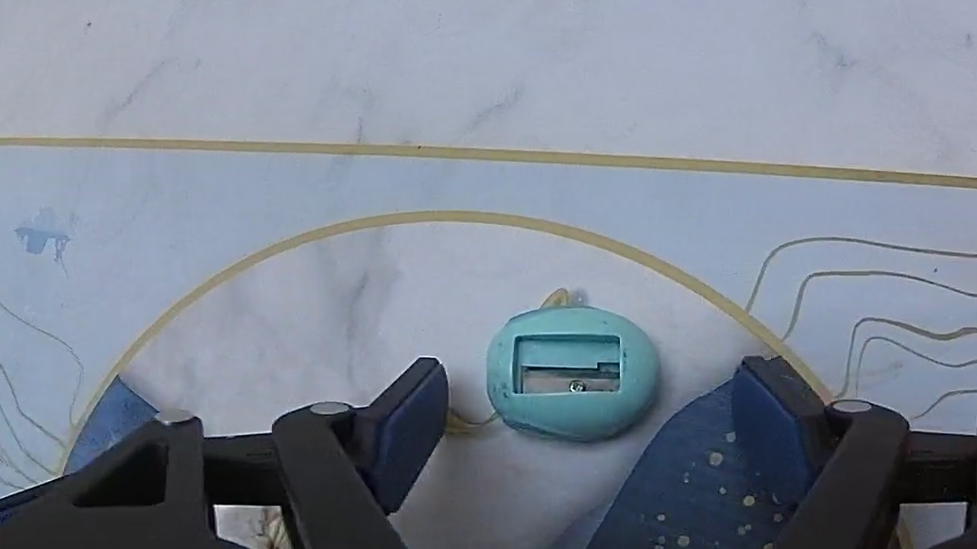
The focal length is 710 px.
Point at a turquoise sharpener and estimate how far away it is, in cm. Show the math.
Position in the image: (568, 373)
Endpoints: (488, 374), (658, 374)
Size in pixels = 658 - 488 = 170 px
Actual size: about 3.7 cm
Distance = focal length * actual size / size in pixels = 710 * 3.7 / 170 = 15.5 cm
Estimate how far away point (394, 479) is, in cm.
10.3
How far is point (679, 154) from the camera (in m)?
0.196
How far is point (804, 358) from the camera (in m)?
0.166
